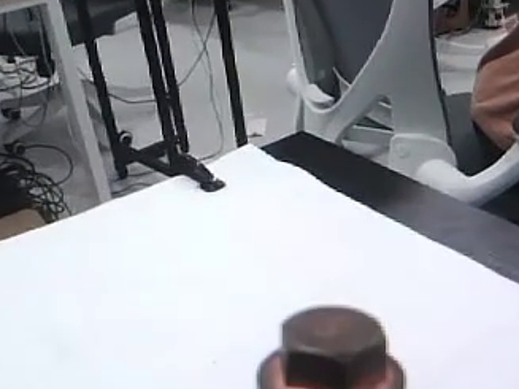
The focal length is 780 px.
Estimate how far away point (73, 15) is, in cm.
227.9
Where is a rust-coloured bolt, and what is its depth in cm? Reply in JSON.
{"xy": [334, 358], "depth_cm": 10.1}
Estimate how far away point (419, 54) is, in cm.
109.0
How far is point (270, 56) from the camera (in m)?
3.27
